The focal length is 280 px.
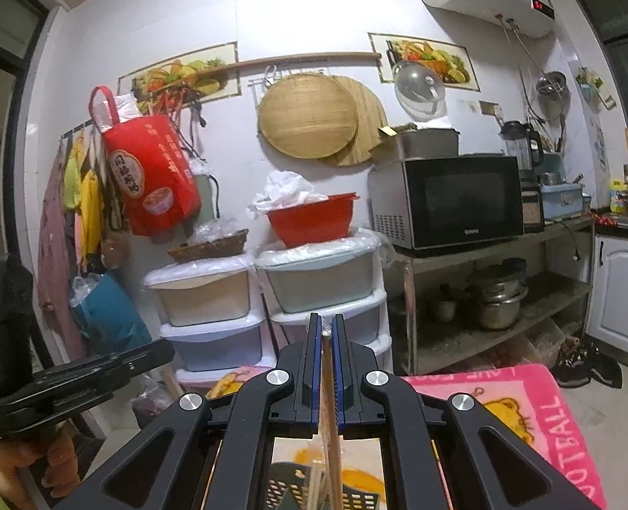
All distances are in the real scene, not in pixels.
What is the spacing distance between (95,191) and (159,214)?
0.426 m

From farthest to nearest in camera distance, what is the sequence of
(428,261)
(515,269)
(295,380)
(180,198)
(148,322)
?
(148,322) > (515,269) > (180,198) > (428,261) > (295,380)

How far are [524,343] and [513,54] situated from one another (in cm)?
167.3

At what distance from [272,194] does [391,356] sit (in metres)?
0.655

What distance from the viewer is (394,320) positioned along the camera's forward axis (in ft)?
3.295

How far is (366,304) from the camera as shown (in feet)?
2.494

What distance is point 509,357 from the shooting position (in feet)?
2.902

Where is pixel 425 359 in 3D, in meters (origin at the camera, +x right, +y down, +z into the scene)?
(0.369, 0.351, 0.830)

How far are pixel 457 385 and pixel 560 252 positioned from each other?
1304 millimetres

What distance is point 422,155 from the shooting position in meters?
0.732

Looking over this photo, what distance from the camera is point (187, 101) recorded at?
0.925 meters

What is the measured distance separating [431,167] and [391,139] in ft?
0.536

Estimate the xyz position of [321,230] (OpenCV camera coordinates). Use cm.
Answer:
(2.1, -6.8, 77.1)

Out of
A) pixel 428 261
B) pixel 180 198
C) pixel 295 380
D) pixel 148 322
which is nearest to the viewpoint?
pixel 295 380

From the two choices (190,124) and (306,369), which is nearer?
(306,369)

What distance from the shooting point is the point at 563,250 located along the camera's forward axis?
1102 millimetres

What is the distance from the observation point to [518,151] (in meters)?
0.819

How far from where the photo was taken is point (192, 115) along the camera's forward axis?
0.940 m

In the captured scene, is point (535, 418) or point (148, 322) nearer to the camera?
point (535, 418)

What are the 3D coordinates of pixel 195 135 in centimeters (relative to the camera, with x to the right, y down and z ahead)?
(-47.3, -47.2, 95.7)

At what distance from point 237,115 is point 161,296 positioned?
0.724 m

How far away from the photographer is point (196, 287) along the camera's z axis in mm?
715

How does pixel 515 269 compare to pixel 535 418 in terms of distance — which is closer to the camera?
pixel 535 418
